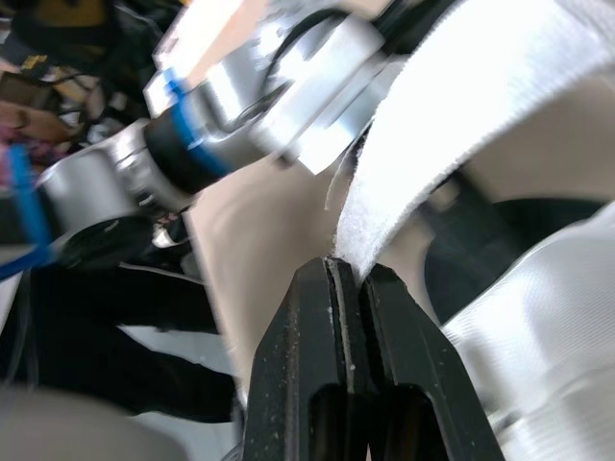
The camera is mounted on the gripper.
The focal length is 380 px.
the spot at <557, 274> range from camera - 140 mm
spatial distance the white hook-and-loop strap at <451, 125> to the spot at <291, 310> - 42 mm
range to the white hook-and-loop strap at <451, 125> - 62 mm
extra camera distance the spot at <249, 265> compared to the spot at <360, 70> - 131 mm
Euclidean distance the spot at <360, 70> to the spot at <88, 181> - 197 mm
